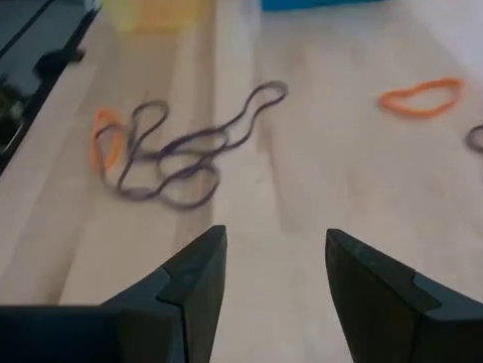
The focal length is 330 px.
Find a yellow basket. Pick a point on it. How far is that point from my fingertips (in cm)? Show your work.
Where the fingertips would meet: pixel (279, 238), depth ≈ 10.9 cm
Yellow basket: pixel (149, 15), depth ≈ 41.1 cm
Forward = object depth − fingertip depth = 41.1 − 10.9 = 30.2 cm
Right of the fingertips ≈ -13.5 cm
Down from the fingertips ≈ -23.0 cm
Straight-line distance = √(forward² + right² + down²) = √(30.2² + (-13.5)² + (-23.0)²) = 40.3 cm
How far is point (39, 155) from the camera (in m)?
0.282
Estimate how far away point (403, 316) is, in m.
0.063
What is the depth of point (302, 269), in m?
0.189
